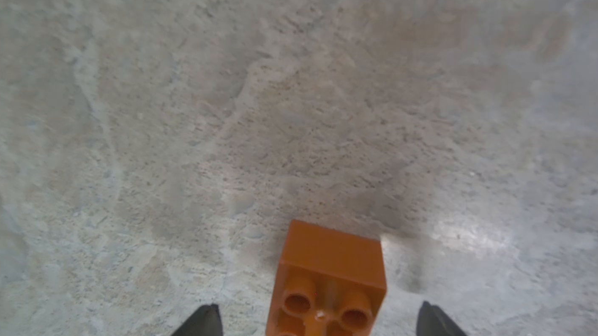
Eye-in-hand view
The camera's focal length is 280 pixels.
What move in the plane at right angles to the fingers makes the tool tip face the brown square plastic brick near x=332, y=271 head-on?
1: 0.3 centimeters right and 2.5 centimeters down
2: 0.3 centimeters right and 2.5 centimeters up
2

